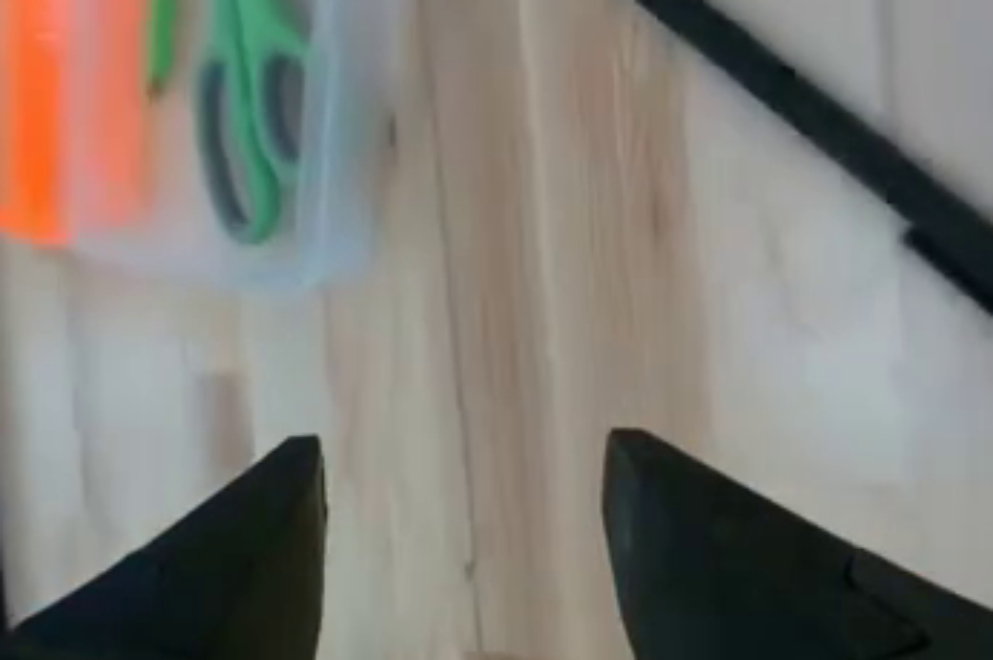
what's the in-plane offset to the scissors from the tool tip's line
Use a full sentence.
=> Aligning the claw with the scissors in the gripper's own frame takes 0.056 m to the left and 0.024 m up.
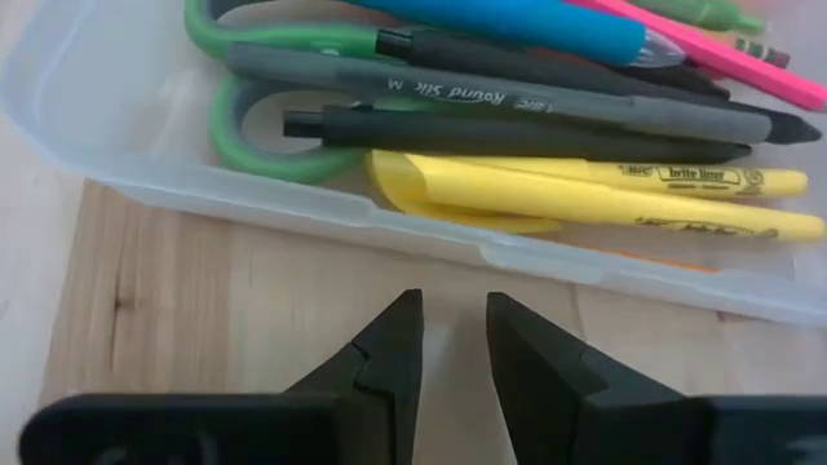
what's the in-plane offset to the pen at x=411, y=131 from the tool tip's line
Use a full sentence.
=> Aligning the claw with the pen at x=411, y=131 in the gripper's own frame takes 0.011 m to the left and 0.043 m up.
